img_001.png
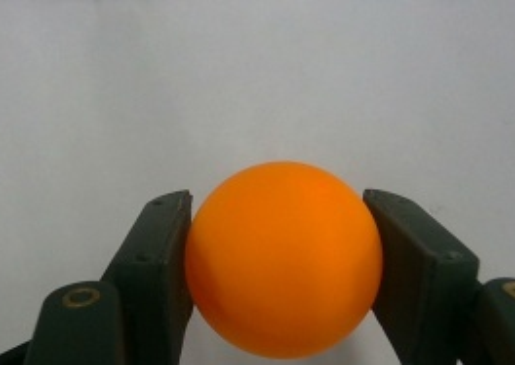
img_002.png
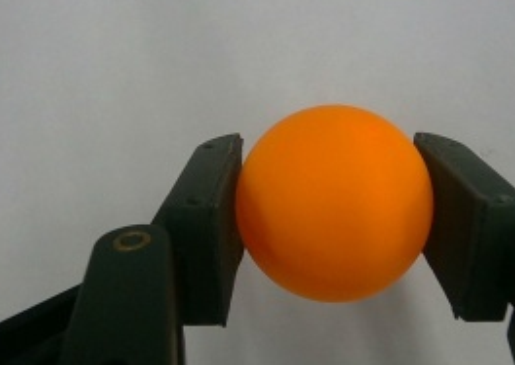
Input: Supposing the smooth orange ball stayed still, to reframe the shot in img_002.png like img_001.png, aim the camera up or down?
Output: up
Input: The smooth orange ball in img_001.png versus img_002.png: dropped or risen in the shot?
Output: dropped
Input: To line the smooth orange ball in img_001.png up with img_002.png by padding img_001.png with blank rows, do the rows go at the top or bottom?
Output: bottom
